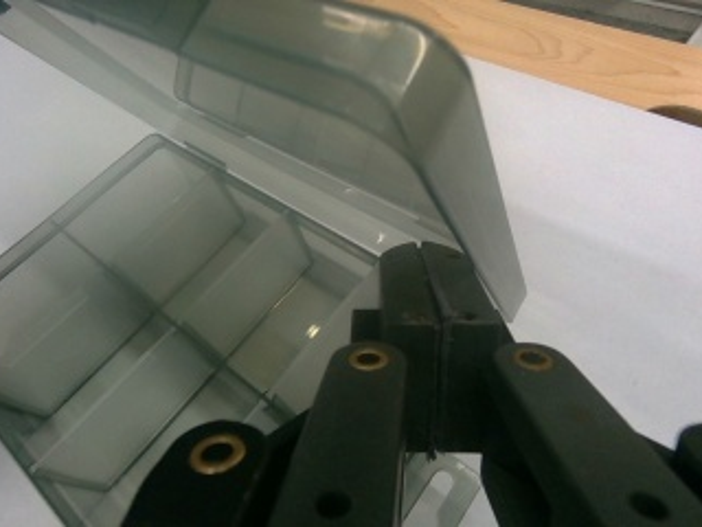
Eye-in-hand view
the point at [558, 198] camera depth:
0.231 metres.
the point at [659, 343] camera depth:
0.184 metres.
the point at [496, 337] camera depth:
0.078 metres.
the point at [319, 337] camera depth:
0.166 metres.
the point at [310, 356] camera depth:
0.165 metres.
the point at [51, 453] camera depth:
0.160 metres.
